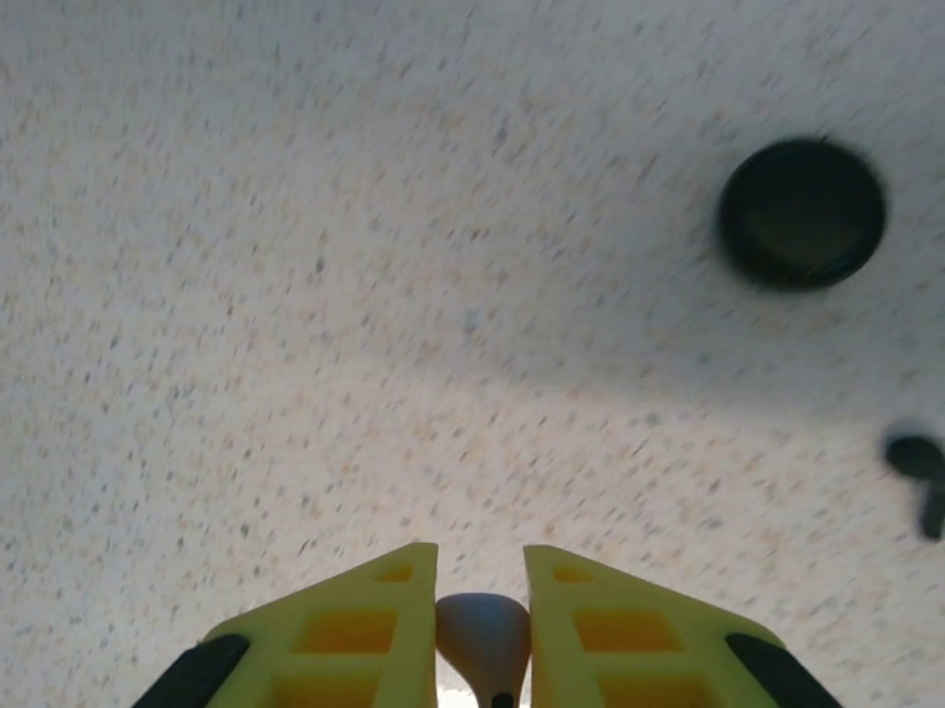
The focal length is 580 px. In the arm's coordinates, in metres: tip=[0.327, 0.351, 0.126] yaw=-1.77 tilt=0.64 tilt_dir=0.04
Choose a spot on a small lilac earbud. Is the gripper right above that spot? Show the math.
Small lilac earbud: pixel (483, 632)
Where the gripper would land: (538, 508)
Error right in the image ~ 0.001 m
Error up in the image ~ -0.008 m
Image right, in the arm's axes = (cos(yaw), sin(yaw)) = (cos(-1.77), sin(-1.77)) = (-0.198, -0.980)
Image up, in the arm's axes = (-sin(yaw), cos(yaw)) = (0.980, -0.198)
Move = error right * image right + error up * image up = 0.001 * (-0.198, -0.980) + (-0.008) * (0.980, -0.198) = (-0.008, 0.001) m
New position = tip + move = (0.327, 0.351) + (-0.008, 0.001) = (0.319, 0.352) m
Distance to move = sqrt((-0.008)**2 + 0.001**2) = 0.008 m
Lined up (within 0.02 m)? 0.008 < 0.02, so yes
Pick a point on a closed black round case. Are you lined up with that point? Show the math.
Closed black round case: pixel (802, 210)
Where the gripper would land: (538, 508)
Error right in the image ~ 0.087 m
Error up in the image ~ 0.092 m
Image right, in the arm's axes = (cos(yaw), sin(yaw)) = (cos(-1.77), sin(-1.77)) = (-0.198, -0.980)
Image up, in the arm's axes = (-sin(yaw), cos(yaw)) = (0.980, -0.198)
Move = error right * image right + error up * image up = 0.087 * (-0.198, -0.980) + 0.092 * (0.980, -0.198) = (0.073, -0.103) m
New position = tip + move = (0.327, 0.351) + (0.073, -0.103) = (0.400, 0.248) m
Distance to move = sqrt(0.073**2 + (-0.103)**2) = 0.126 m
Lined up (within 0.02 m)? 0.126 >= 0.02, so no
